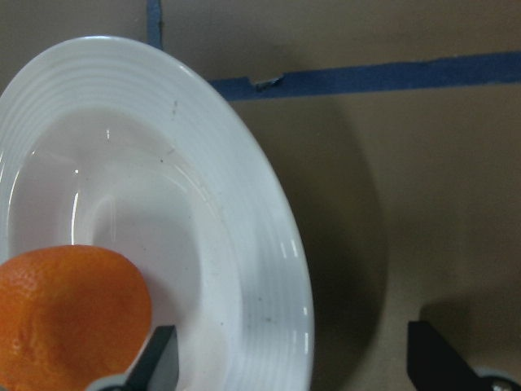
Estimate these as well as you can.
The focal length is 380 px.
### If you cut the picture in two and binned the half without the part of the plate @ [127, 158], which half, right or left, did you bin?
Right.

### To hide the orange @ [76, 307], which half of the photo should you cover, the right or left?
Left.

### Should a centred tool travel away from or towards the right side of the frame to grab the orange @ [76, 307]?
Away from.

